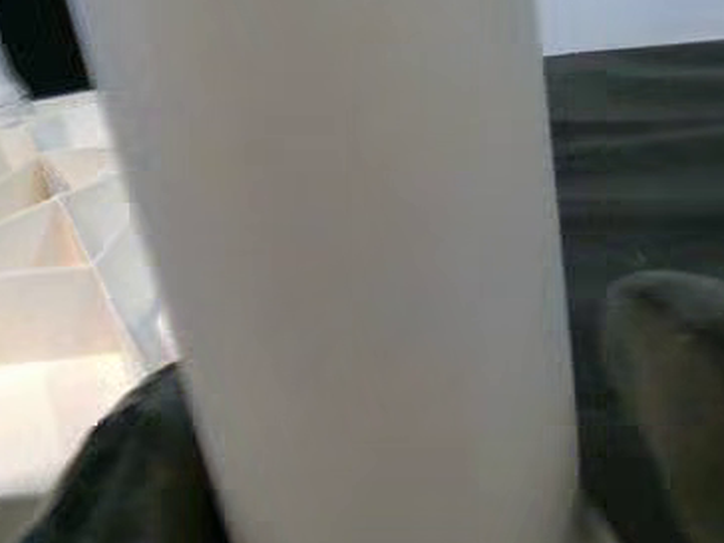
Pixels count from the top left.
point [219, 337] z distance from camera = 2.5 in
point [645, 317] minus point [191, 231] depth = 0.9 in
point [663, 366] z-depth = 3.1 in
depth of point [345, 496] = 2.5 in
